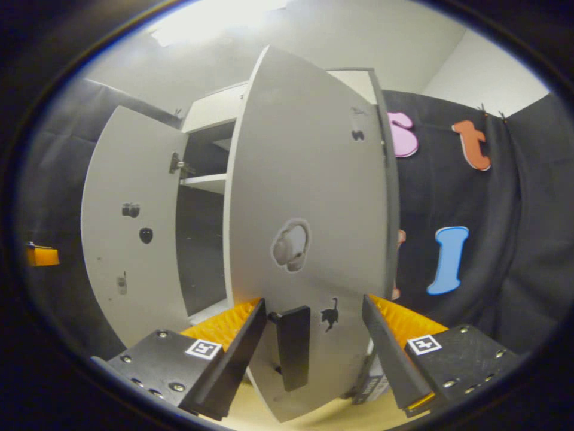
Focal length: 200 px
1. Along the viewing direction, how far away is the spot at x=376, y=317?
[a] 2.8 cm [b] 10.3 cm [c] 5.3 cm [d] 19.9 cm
b
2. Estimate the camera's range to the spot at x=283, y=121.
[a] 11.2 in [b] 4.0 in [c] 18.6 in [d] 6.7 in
d
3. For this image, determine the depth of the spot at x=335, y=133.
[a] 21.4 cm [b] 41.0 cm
a
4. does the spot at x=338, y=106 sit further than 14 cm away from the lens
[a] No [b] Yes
b
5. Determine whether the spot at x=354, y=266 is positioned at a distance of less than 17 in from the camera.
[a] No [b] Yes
b
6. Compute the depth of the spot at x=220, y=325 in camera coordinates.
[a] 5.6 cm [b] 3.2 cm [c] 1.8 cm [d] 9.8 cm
d
